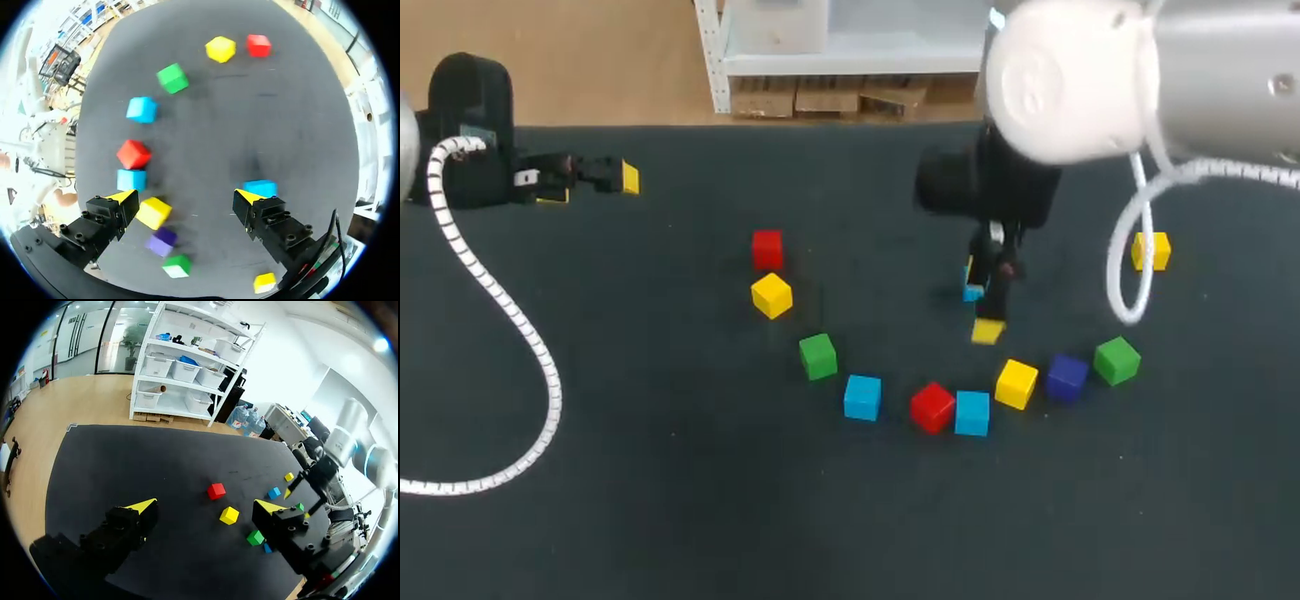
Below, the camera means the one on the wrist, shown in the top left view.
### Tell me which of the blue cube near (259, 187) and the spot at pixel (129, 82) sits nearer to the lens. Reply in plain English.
That's the blue cube near (259, 187).

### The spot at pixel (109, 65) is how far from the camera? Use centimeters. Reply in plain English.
Maybe 25.3 centimeters.

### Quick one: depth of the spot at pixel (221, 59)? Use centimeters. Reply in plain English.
The spot at pixel (221, 59) sits about 17.0 centimeters away.

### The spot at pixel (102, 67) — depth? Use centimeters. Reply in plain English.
Roughly 26.6 centimeters from the viewpoint.

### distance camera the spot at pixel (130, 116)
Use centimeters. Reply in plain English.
The spot at pixel (130, 116) sits about 16.3 centimeters away.

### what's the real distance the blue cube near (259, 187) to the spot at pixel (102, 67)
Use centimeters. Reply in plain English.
It comes to 45.1 centimeters.

